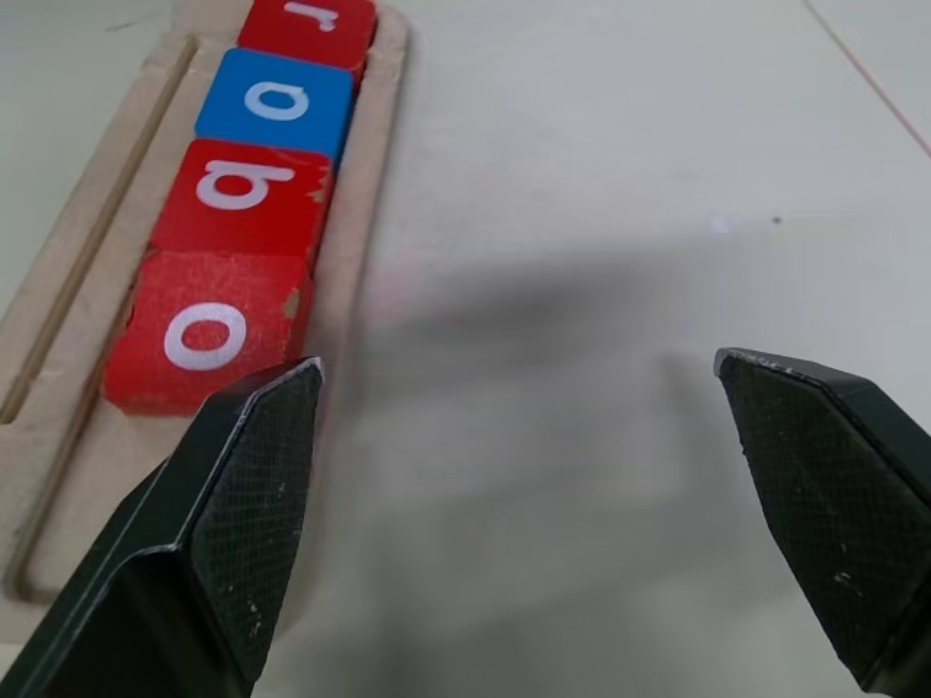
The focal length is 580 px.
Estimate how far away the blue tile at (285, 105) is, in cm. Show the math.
Physical size ≈ 3.3 cm
Edge pixels: (210, 90), (349, 118)
Size in the image = √((349 - 210)² + (118 - 90)²) = 142 px
Depth = focal length × physical size / size in the image = 580 × 3.3 / 142 = 13.5 cm
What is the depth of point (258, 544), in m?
0.071
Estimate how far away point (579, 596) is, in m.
0.103
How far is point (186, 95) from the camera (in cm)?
14.0
